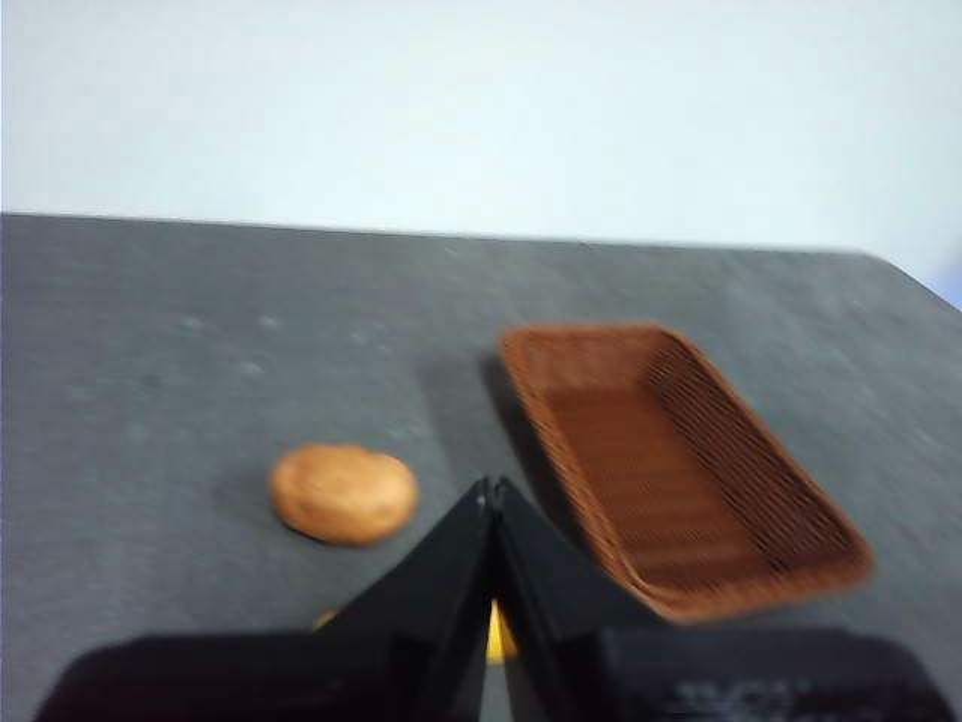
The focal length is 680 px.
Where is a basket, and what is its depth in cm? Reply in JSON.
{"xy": [677, 467], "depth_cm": 58.1}
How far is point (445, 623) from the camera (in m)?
0.081
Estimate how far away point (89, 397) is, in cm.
50.9
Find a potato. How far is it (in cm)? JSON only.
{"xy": [341, 492], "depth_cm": 42.0}
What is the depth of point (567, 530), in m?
0.505
